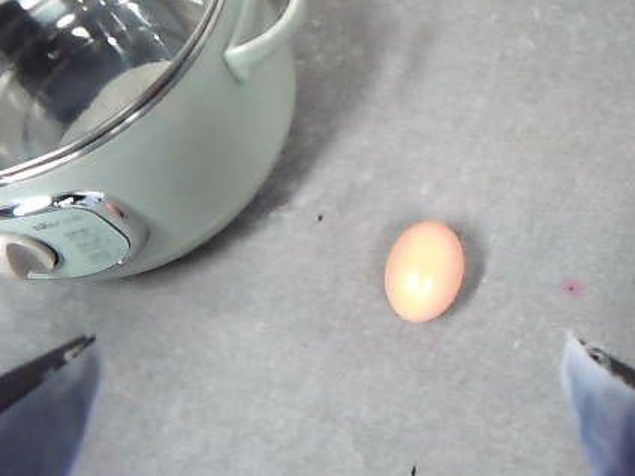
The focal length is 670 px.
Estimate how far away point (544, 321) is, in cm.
37.3
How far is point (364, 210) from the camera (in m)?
0.429
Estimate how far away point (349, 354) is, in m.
0.390
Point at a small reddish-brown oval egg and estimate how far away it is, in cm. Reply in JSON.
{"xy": [424, 273], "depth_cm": 36.4}
